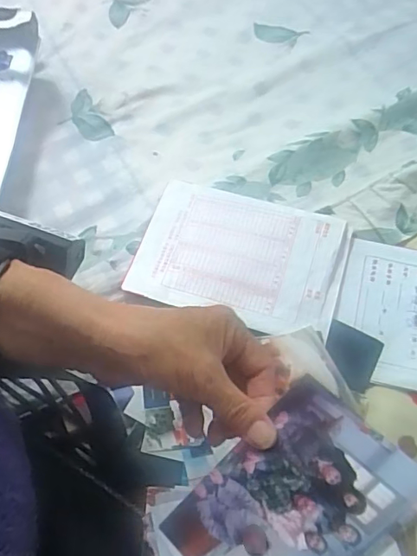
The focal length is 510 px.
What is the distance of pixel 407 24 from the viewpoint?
710 mm

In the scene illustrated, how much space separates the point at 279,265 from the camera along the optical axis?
48.7 cm

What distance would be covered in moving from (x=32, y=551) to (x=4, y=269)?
0.163 m

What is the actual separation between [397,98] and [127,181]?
33.1 cm

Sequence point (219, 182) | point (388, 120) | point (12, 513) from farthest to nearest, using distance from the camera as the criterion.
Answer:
point (388, 120), point (219, 182), point (12, 513)

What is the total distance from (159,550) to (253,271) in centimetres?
27.0

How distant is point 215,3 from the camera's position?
74.7 centimetres

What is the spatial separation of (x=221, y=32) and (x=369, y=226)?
0.359 metres

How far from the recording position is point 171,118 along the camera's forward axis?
0.625 m

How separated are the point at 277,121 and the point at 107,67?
0.766ft

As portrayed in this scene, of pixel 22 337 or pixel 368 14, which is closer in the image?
pixel 22 337

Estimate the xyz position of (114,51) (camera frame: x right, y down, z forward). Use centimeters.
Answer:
(-12.5, -29.5, 69.1)

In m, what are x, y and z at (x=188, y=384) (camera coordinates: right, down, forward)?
(-0.012, 0.060, 0.284)

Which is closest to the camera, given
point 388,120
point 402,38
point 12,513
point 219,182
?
point 12,513

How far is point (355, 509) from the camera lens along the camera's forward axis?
0.274 meters

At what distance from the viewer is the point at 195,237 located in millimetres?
507

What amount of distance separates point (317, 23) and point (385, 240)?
0.351m

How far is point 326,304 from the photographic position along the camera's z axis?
1.555 feet

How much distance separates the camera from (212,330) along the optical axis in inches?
11.93

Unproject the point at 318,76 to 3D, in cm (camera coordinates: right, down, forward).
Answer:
(13.2, -24.3, 65.4)

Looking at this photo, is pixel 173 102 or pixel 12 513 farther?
pixel 173 102

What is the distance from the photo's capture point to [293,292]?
1.562ft

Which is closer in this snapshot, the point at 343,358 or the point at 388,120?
the point at 343,358
